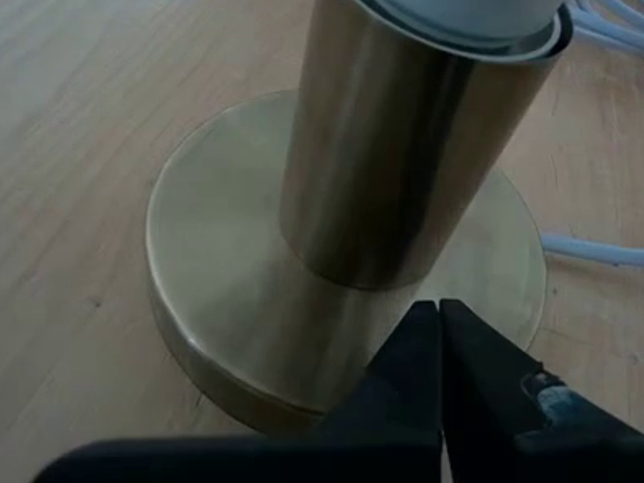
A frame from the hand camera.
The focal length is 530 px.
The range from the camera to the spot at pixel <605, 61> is 9.0 inches.
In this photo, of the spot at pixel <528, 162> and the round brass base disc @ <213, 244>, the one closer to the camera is the round brass base disc @ <213, 244>.
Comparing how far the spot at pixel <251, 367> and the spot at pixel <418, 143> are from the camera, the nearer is the spot at pixel <418, 143>.
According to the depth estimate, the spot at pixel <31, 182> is 5.5 inches from the camera.
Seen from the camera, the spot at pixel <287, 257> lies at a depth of 4.4 inches.
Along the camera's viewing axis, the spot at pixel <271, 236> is 4.5 inches out.
